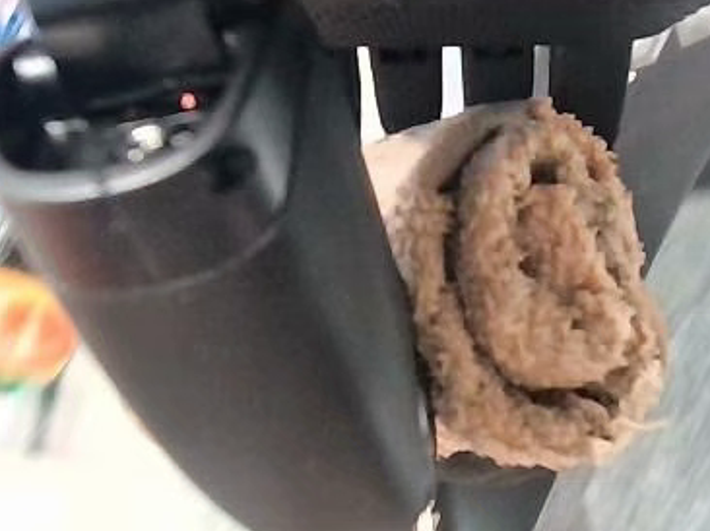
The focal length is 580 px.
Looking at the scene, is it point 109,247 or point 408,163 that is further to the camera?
point 408,163

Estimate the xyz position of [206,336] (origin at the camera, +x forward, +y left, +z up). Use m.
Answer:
(0.069, 0.016, -0.008)

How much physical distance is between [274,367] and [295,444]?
16 mm

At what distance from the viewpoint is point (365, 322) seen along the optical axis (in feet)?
0.256

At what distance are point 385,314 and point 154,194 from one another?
3.7 cm

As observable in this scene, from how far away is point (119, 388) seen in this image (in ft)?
0.257

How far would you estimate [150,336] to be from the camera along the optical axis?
70 mm

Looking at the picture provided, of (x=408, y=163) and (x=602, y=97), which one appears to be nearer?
(x=408, y=163)

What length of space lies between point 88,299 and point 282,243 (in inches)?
0.85

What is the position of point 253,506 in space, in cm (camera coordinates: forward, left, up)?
(9.2, 1.4, -3.5)

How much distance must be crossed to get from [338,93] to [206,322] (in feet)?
0.102

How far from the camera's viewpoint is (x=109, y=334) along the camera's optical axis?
0.071 meters

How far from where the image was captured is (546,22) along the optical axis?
0.064 metres

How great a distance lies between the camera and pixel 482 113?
0.091 metres

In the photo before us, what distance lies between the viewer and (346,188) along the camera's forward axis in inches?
2.83

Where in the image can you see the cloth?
(536, 287)

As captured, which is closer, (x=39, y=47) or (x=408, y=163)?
(x=39, y=47)

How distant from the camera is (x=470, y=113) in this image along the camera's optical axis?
93mm
